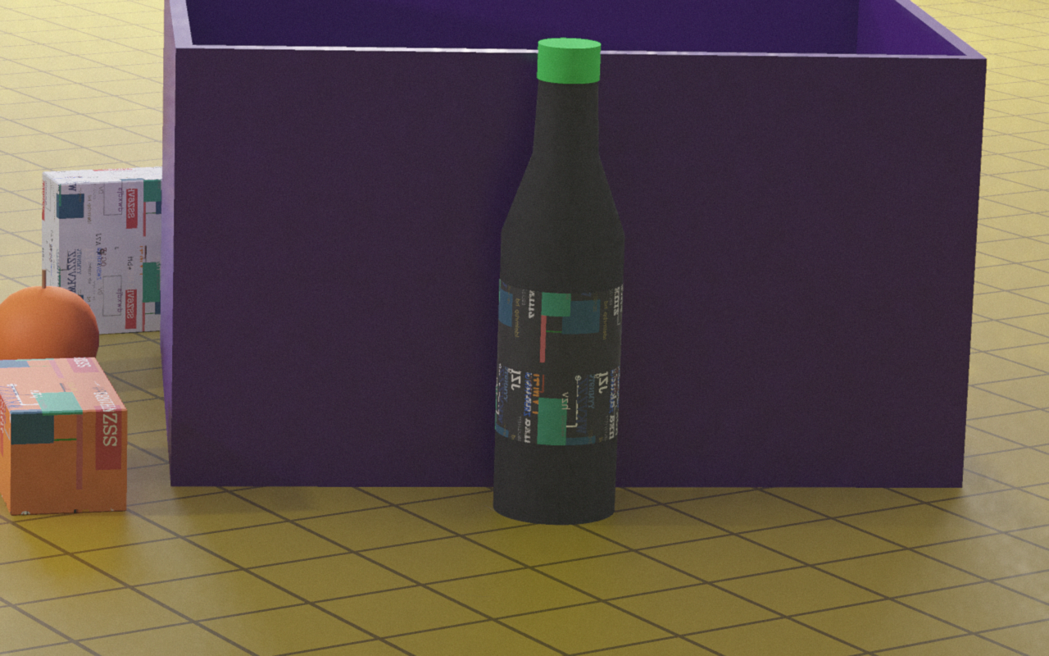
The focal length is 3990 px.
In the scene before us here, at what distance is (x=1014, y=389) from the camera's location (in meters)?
2.230

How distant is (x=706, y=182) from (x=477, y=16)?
0.307 m

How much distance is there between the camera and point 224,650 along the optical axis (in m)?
1.728

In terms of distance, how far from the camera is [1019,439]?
2.122 metres

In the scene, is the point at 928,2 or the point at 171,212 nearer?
the point at 171,212

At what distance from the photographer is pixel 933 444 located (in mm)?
2018

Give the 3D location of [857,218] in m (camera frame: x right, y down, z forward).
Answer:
(0.166, -0.054, 1.986)

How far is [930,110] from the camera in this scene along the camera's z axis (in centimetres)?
197.7

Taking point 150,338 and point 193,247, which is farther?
point 150,338

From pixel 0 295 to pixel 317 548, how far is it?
555 millimetres

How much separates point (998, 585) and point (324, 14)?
578mm

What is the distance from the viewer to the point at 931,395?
2.012 metres

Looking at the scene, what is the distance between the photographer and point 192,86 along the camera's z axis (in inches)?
76.21

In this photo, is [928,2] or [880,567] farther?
[928,2]

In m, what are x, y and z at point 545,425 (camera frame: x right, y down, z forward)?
(0.010, 0.047, 1.924)

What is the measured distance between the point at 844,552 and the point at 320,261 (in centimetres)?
29.4

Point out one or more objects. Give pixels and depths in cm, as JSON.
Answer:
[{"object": "bottle", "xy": [560, 309], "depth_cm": 191.0}]

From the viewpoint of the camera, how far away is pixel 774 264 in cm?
198.7
